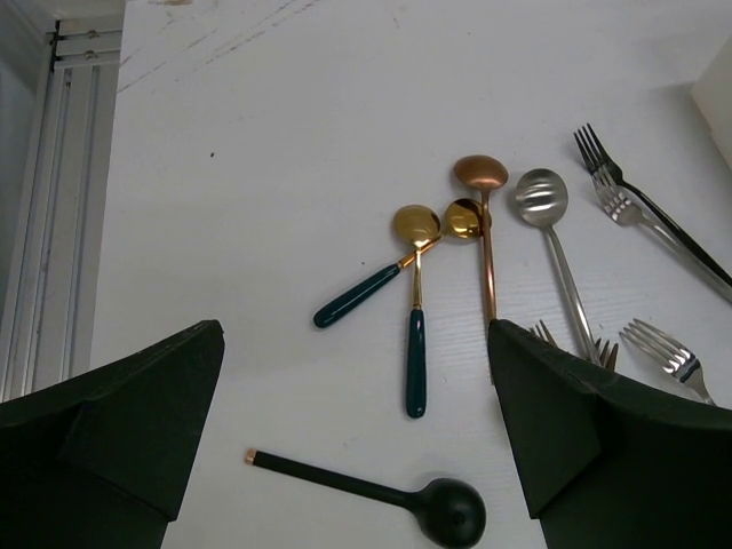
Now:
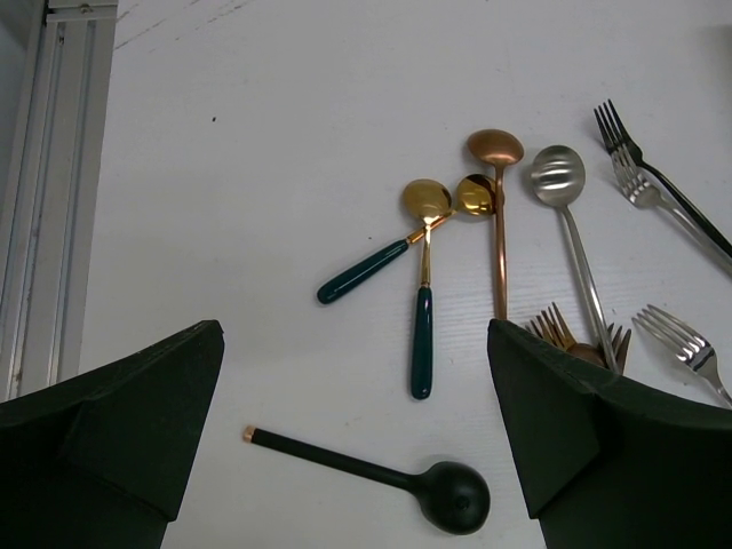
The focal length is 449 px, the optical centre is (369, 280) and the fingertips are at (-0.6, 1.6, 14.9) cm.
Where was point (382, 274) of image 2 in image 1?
[376, 298]
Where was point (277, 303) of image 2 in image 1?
[275, 327]
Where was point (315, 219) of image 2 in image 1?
[310, 246]
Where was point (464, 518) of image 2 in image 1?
[461, 533]
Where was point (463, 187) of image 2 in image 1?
[452, 211]
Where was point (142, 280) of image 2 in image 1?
[146, 308]
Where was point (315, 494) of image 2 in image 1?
[315, 514]
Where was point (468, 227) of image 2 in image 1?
[457, 249]
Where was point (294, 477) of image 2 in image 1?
[295, 498]
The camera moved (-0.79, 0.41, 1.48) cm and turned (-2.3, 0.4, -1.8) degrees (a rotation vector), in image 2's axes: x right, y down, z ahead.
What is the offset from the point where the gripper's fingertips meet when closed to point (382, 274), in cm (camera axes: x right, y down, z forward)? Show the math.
Match in image 1: (376, 298)
Lens distortion: small
Without the rotation = (376, 298) rotated by (2.3, -0.4, 1.8) degrees = (373, 280)
Parallax in x = 373 - 382 = -9 px, too small to triangulate
Estimated depth ≈ 35.9 cm
Right of the camera = (x - centre x) * depth / focal length = (382 - 369) * 35.9 / 449 = 1.0 cm
Down from the camera = (y - centre y) * depth / focal length = (274 - 280) * 35.9 / 449 = -0.5 cm
From the fingertips = (right, down, depth) - fingertips = (1.0, -0.5, 35.9) - (-0.6, 1.6, 14.9) = (1.6, -2.1, 21.0) cm
Between the fingers? no
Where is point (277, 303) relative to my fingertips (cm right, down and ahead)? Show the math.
Match in image 1: (275, 327)
Lens distortion: small
Without the rotation = (275, 327) rotated by (2.3, -0.4, 1.8) degrees = (271, 306)
Parallax in x = 271 - 277 = -6 px, too small to triangulate
Estimated depth ≈ 34.9 cm
Right of the camera = (x - centre x) * depth / focal length = (277 - 369) * 34.9 / 449 = -7.2 cm
Down from the camera = (y - centre y) * depth / focal length = (303 - 280) * 34.9 / 449 = 1.8 cm
From the fingertips = (right, down, depth) - fingertips = (-7.2, 1.8, 34.9) - (-0.6, 1.6, 14.9) = (-6.6, 0.2, 20.0) cm
Between the fingers? no
